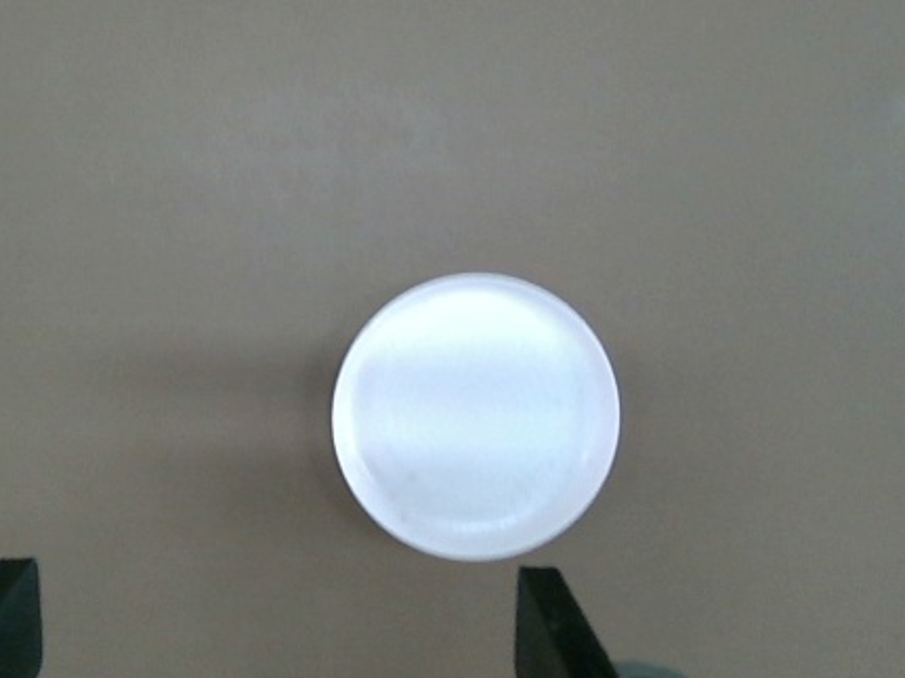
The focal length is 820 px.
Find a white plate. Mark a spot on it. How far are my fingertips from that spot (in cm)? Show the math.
Where the fingertips would meet: pixel (285, 584), depth ≈ 16.4 cm
White plate: pixel (475, 391), depth ≈ 53.6 cm
Forward = object depth - fingertip depth = 53.6 - 16.4 = 37.2 cm
Right of the fingertips ≈ 10.1 cm
Down from the fingertips ≈ 0.8 cm
Straight-line distance = sqrt(forward^2 + right^2 + down^2) = sqrt(37.2^2 + 10.1^2 + 0.8^2) = 38.6 cm
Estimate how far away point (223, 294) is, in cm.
53.9
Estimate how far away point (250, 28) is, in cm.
52.7
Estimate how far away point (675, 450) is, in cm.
54.0
